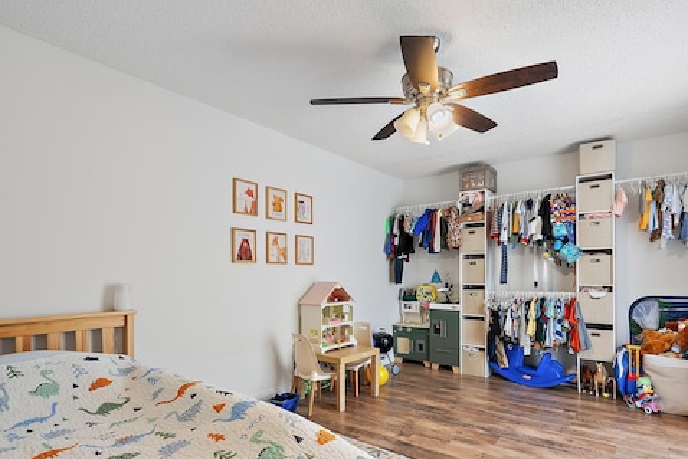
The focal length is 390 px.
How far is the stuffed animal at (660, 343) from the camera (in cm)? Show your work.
Edges: (641, 341), (673, 341)
True span: about 29.6 cm
Span in the image = 673 - 641 = 32 px
Depth = focal length * true span / span in the image = 390 * 29.6 / 32 = 360.8 cm
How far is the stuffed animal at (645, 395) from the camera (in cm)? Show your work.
Edges: (646, 375), (646, 413)
True span: about 32.5 cm
Span in the image = 413 - 375 = 38 px
Depth = focal length * true span / span in the image = 390 * 32.5 / 38 = 333.6 cm
